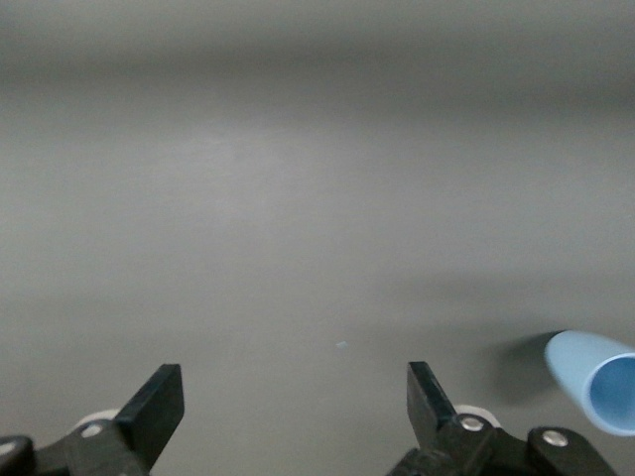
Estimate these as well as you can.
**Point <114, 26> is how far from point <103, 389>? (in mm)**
Looks like 479 millimeters.

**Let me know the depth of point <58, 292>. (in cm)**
Looks like 52.0 centimeters.

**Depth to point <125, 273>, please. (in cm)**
Looks like 50.7 centimeters.

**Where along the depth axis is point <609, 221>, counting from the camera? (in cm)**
44.1 centimeters or so.

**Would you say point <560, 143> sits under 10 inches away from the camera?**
no

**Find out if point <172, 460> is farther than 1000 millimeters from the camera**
no

